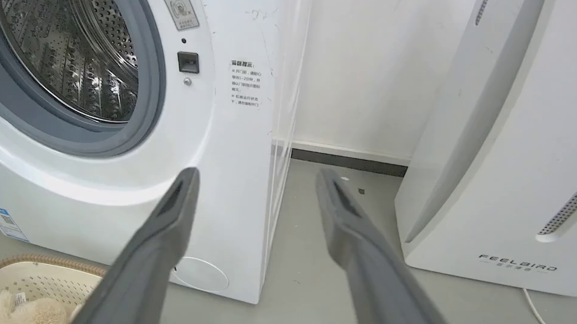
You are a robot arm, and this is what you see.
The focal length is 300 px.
Estimate depth: the spot at pixel [37, 284]. In centimetres, please. Just the number. 47.5
What is the distance between the camera and the spot at pixel [315, 8]? In centimetres, please. Just the number. 71.0
Say whether the spot at pixel [127, 73] sits closer to the lens than the spot at pixel [266, 240] does. Reply YES or NO. NO
Tell me the distance between the spot at pixel [266, 240] and the spot at pixel [315, 8]. In centimetres, please. Just the number. 55.0
From the camera, how far is the spot at pixel [527, 101]? In centimetres, please. Just the number. 42.7
At what distance from the camera does the spot at pixel [20, 238] appear? In centimetres, please. Just the number. 59.0
